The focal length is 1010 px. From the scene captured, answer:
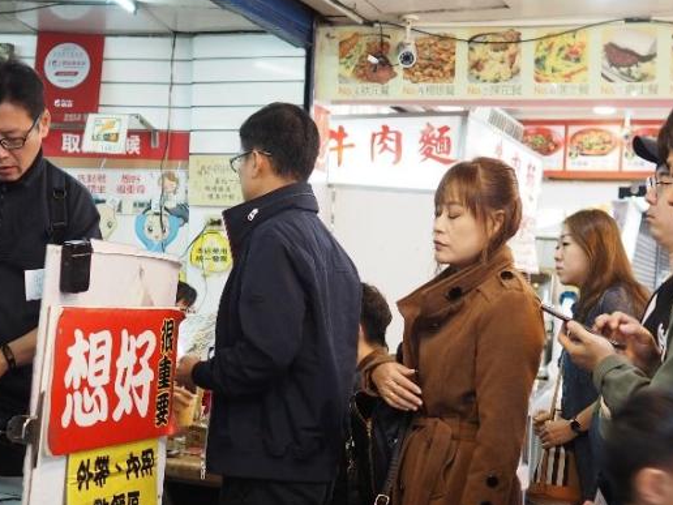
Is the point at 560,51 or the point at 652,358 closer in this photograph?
the point at 652,358

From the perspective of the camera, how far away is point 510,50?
6.94 m

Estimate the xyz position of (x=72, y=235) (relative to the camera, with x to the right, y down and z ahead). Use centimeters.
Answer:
(-83, -5, 315)

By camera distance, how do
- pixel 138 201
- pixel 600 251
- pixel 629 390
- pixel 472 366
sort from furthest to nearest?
pixel 138 201
pixel 600 251
pixel 472 366
pixel 629 390

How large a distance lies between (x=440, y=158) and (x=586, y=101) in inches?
41.0

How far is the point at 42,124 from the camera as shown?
3.16 metres

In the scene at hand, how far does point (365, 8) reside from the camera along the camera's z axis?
22.5 feet

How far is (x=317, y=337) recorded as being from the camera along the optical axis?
311 cm

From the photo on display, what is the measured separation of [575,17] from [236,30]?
2518mm

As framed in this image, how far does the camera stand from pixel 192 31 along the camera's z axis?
7.86 m

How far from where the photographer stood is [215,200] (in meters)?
7.70

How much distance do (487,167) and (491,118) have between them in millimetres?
5039

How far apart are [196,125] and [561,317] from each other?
18.2 feet

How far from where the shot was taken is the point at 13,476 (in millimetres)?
3182

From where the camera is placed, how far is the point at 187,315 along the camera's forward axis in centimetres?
539

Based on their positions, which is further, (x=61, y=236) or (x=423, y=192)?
(x=423, y=192)

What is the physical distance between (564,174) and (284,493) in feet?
29.2

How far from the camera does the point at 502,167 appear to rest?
3095mm

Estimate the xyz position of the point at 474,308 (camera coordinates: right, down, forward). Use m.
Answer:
(0.40, 0.16, 2.92)

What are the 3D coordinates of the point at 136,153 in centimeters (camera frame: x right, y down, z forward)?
(-160, -79, 805)

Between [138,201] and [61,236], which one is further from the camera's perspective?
[138,201]

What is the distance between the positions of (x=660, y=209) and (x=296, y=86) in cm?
417

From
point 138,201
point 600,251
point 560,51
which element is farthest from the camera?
point 138,201
